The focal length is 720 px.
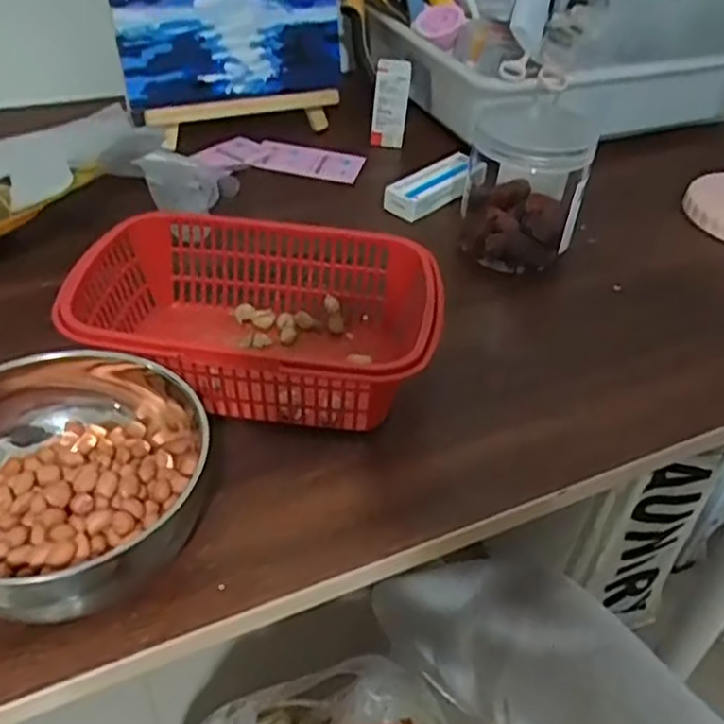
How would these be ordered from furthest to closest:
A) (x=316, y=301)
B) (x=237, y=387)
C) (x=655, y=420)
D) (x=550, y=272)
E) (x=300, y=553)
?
(x=550, y=272), (x=316, y=301), (x=655, y=420), (x=237, y=387), (x=300, y=553)

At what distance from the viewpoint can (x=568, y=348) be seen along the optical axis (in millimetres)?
492

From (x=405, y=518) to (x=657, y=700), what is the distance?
1.039 ft

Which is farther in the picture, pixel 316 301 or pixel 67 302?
pixel 316 301

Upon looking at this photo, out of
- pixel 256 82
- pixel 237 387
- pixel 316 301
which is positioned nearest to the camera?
pixel 237 387

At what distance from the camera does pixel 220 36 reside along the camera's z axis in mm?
604

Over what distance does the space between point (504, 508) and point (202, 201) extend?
339mm

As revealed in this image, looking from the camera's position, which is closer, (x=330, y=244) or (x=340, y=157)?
(x=330, y=244)

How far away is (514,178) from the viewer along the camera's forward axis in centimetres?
55.5

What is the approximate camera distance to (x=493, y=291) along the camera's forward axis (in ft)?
1.73

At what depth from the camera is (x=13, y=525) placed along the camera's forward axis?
1.034ft

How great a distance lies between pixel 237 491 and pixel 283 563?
0.05 m

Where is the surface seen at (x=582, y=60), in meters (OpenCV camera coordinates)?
(0.204, -0.279, 0.668)

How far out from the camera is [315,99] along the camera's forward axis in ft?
2.18

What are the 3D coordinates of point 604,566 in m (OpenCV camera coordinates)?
(0.309, 0.261, 0.922)

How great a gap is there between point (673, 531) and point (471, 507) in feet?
2.08

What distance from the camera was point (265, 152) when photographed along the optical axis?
652 mm

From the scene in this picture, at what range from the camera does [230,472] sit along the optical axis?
383 mm

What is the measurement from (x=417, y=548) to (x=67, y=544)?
0.16 meters

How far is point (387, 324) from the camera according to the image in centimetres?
47.1

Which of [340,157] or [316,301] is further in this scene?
[340,157]

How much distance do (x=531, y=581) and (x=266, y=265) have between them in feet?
1.30

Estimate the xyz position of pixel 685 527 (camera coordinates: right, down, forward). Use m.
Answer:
(0.401, 0.206, 0.896)
